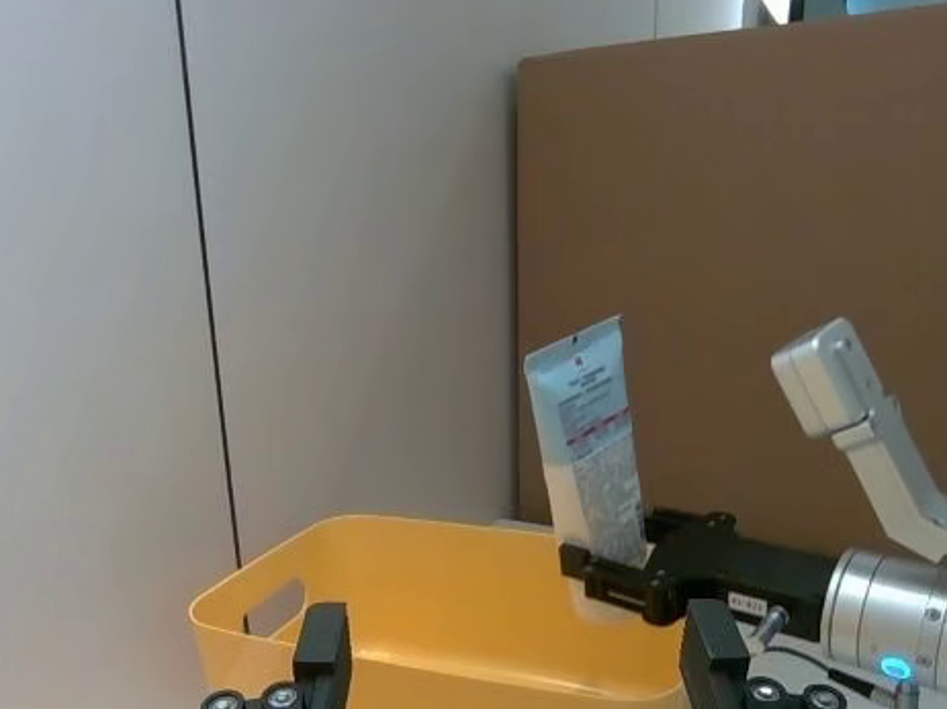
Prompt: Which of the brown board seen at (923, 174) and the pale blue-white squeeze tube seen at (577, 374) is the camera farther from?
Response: brown board

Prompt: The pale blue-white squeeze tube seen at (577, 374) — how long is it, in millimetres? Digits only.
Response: 123

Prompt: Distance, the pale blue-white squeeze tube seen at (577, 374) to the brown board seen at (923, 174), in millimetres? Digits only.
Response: 457

